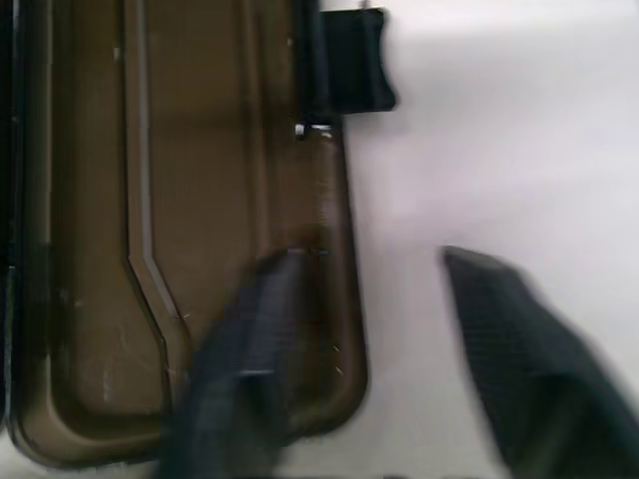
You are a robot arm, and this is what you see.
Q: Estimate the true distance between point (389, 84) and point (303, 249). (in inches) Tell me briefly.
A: Looks like 2.1 inches.
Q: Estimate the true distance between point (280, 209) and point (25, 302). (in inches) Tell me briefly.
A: Looks like 2.7 inches.
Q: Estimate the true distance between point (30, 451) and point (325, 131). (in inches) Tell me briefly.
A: Looks like 4.2 inches.
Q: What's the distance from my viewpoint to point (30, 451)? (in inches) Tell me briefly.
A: It's about 3.6 inches away.
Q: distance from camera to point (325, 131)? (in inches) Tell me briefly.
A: Its depth is about 4.4 inches.
